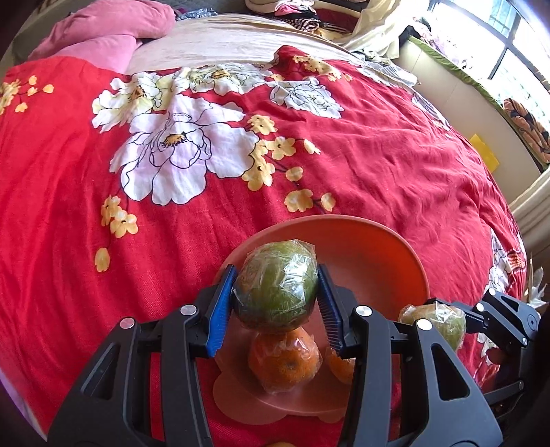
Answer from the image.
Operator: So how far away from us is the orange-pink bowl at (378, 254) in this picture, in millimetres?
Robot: 148 millimetres
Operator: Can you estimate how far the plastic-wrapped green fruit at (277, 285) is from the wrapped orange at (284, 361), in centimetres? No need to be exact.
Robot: 4 centimetres
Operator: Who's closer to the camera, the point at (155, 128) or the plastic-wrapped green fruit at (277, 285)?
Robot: the plastic-wrapped green fruit at (277, 285)
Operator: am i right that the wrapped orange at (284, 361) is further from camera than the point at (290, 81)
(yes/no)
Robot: no
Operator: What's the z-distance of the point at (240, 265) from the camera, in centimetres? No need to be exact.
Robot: 13 centimetres
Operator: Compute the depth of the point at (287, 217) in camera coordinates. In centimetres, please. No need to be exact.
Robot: 16 centimetres
